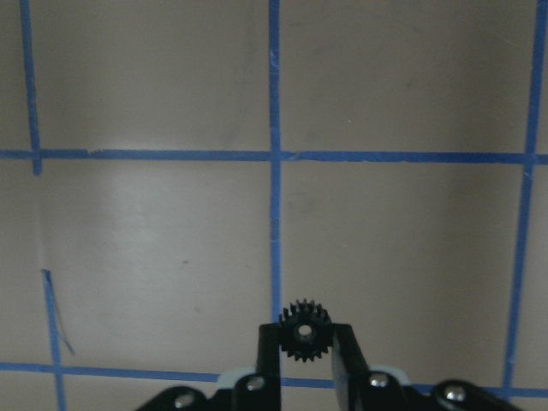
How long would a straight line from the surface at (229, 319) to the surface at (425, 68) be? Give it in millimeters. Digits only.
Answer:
316
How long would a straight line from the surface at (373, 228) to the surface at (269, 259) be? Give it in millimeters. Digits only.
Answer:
110
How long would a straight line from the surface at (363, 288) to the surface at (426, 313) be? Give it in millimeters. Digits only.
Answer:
70
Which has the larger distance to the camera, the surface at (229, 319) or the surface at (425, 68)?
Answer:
surface at (229, 319)
